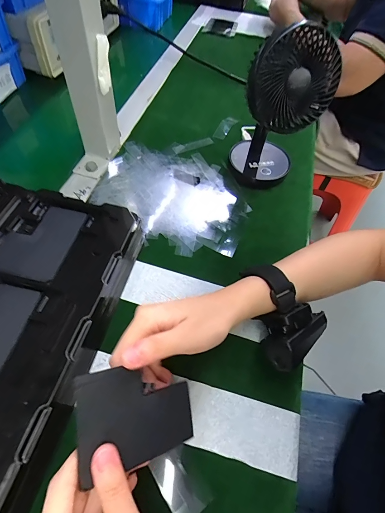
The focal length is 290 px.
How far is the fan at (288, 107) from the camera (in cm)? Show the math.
Edge pixels: (320, 23), (240, 184)
Real size ≈ 22.8 cm
Apparent size = √((320 − 240)² + (184 − 23)²) = 180 px
Depth = focal length × real size ÷ apparent size = 290 × 22.8 ÷ 180 = 36.7 cm
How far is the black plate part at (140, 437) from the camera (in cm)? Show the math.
Edge pixels: (89, 373), (89, 490)
Real size ≈ 8.5 cm
Apparent size = 490 − 373 = 117 px
Depth = focal length × real size ÷ apparent size = 290 × 8.5 ÷ 117 = 21.1 cm
